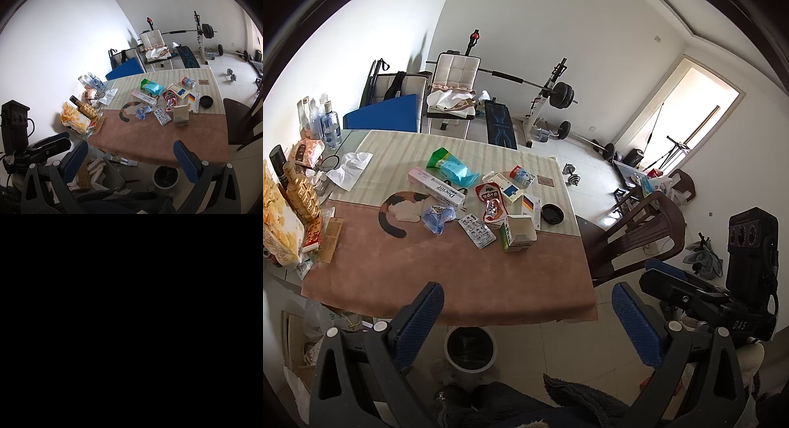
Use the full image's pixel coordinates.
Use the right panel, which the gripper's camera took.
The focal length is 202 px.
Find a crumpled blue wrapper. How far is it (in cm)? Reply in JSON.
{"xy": [437, 217], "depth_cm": 53.9}
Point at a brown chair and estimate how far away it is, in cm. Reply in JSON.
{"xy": [635, 237], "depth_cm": 112.9}
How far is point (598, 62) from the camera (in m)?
1.83
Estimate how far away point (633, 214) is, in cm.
119.6
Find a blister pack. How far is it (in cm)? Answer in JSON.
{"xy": [477, 231], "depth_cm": 59.2}
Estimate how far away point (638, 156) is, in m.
3.07
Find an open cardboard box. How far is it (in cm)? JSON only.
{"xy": [519, 234], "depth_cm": 56.4}
